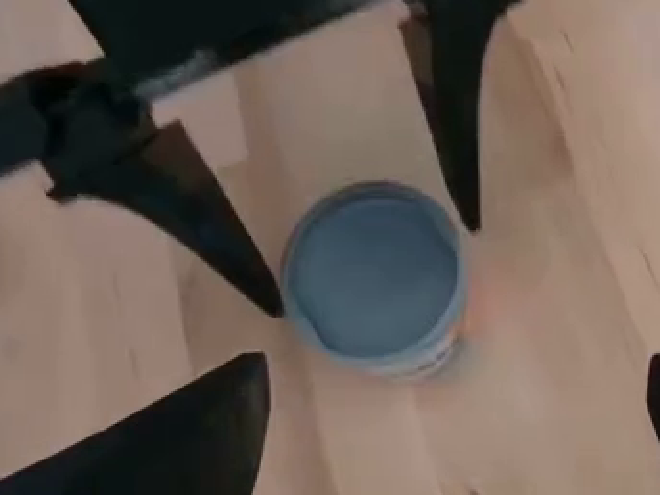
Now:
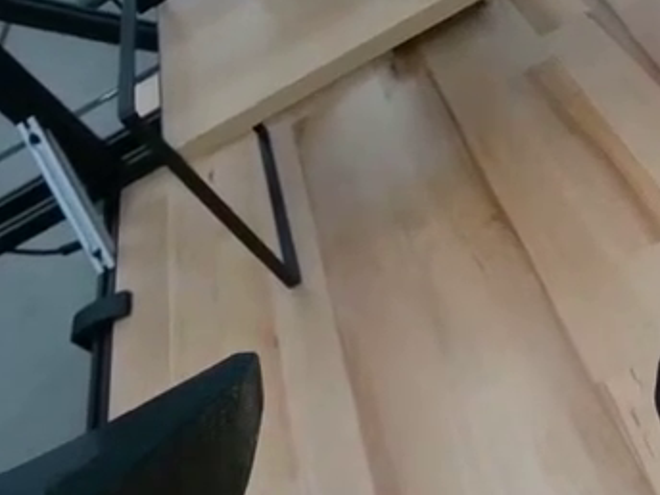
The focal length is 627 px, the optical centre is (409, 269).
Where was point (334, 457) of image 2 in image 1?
[198, 109]
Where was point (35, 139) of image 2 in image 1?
out of view
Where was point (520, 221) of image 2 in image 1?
out of view
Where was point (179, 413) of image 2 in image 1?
on the gripper
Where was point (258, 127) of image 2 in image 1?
out of view
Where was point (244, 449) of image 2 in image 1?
on the gripper
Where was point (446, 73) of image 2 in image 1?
out of view
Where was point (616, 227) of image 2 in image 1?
out of view
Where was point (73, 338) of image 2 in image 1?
out of view
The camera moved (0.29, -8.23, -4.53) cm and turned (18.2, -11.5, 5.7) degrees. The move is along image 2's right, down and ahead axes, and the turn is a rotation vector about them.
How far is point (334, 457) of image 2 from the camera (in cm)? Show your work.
In image 1: (198, 109)
Lens distortion: small
With the camera's turn undone = (198, 109) rotated by (-18.2, 11.5, -5.7) degrees = (331, 329)
Shift in y = 329 - 457 = -128 px
Pixels from centre = 329 - 269 = 60 px
Depth = (focal length × move down - pixels from centre × move ahead) / shift = (627 × (-8.23) - 60 × (-4.53)) / (-128) = (-5160.21 - (-271.8)) / (-128) = -4888.41 / (-128) = 38.2 cm
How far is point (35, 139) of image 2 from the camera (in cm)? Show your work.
In image 1: out of view, so can't triangulate
Estimated depth ≈ 57.3 cm
